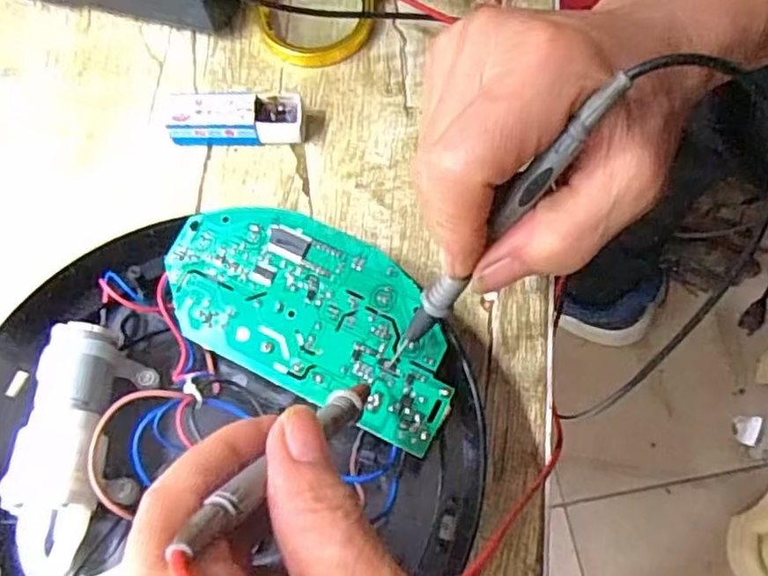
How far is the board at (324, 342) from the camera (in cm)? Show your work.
Edges: (168, 248), (454, 393)
Physical size ~ 14.4 cm
Size in the image = sqrt((454 - 168)**2 + (393 - 248)**2) = 321 px
Focal length ~ 670 px
Depth = focal length * physical size / size in the image = 670 * 14.4 / 321 = 30.1 cm
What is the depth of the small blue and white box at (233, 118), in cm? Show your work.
Edges: (164, 118), (303, 118)
Physical size ~ 7.7 cm
Size in the image = 303 - 164 = 139 px
Depth = focal length * physical size / size in the image = 670 * 7.7 / 139 = 37.1 cm
